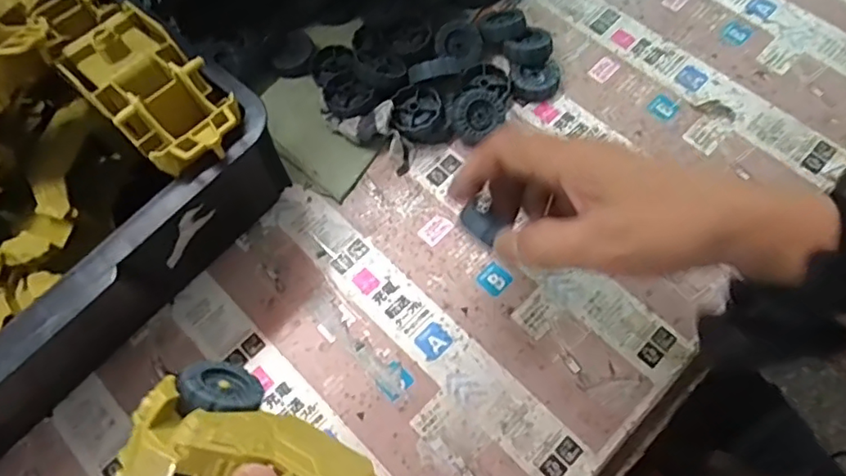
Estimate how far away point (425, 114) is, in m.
0.426
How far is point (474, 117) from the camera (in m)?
0.419
